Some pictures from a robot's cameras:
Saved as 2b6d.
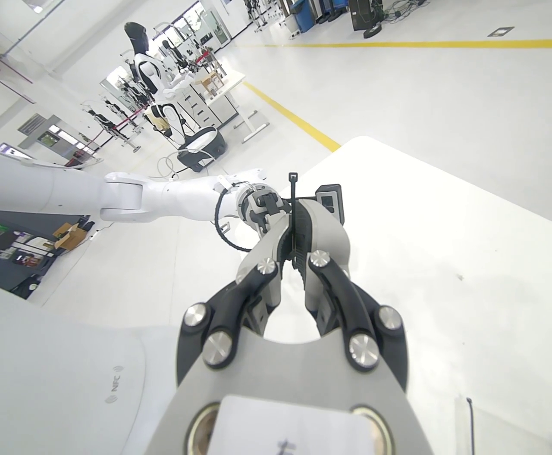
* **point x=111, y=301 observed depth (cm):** 207.6
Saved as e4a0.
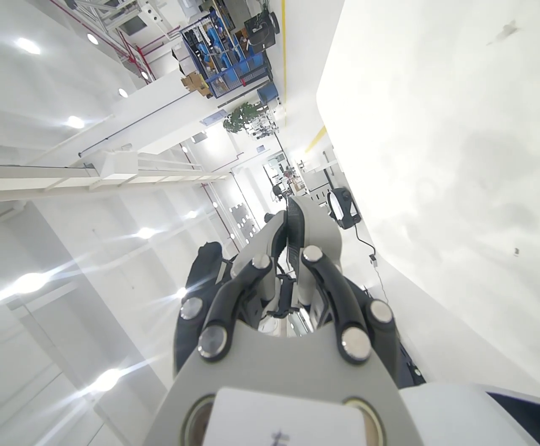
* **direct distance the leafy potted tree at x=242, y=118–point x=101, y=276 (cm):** 500.4
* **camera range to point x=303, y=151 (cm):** 518.5
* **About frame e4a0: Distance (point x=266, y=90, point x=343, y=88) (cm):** 535.0
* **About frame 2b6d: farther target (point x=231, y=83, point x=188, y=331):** point x=231, y=83
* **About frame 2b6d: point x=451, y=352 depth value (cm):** 30.9
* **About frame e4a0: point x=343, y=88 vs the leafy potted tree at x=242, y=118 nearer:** point x=343, y=88
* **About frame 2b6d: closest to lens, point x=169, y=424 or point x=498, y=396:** point x=169, y=424
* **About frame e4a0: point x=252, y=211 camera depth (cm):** 775.2
